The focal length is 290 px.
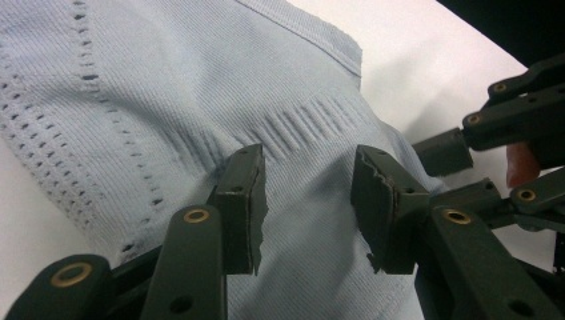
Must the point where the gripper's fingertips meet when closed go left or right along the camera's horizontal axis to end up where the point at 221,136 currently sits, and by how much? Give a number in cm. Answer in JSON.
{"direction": "left", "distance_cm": 3.2}

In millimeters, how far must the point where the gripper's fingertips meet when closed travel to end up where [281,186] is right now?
11

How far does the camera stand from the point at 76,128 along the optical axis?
0.092m

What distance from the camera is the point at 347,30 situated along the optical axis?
24.6cm

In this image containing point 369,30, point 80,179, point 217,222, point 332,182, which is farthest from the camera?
point 369,30

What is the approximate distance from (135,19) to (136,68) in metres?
0.025

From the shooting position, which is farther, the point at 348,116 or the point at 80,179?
the point at 348,116

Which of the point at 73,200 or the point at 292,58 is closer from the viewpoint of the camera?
the point at 73,200

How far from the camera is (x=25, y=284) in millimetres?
93

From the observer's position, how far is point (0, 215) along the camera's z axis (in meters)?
0.101

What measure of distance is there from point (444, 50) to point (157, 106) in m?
0.291

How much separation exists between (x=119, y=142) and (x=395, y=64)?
221 mm

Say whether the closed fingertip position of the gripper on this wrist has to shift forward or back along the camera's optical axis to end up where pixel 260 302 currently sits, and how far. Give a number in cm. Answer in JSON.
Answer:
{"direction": "back", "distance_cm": 1.9}

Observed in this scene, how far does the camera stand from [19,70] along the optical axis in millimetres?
92

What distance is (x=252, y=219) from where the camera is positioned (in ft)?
0.252

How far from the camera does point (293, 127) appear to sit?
0.119m

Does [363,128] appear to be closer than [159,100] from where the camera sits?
No

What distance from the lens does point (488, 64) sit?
0.994ft

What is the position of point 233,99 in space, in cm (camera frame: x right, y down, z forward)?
(-1.9, -2.4, 11.5)

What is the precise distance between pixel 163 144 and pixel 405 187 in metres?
0.079

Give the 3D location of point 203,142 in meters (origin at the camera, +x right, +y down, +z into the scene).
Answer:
(-0.028, -0.007, 0.103)

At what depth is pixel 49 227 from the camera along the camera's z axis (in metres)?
0.103

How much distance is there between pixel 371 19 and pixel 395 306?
25.1cm

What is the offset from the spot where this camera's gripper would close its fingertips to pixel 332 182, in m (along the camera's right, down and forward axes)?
(0.011, 0.001, 0.004)

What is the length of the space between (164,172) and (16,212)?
58 mm

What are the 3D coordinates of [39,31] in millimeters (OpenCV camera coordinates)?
(-84, -45, 99)

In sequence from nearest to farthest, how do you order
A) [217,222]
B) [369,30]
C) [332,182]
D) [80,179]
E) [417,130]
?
[217,222], [80,179], [332,182], [417,130], [369,30]
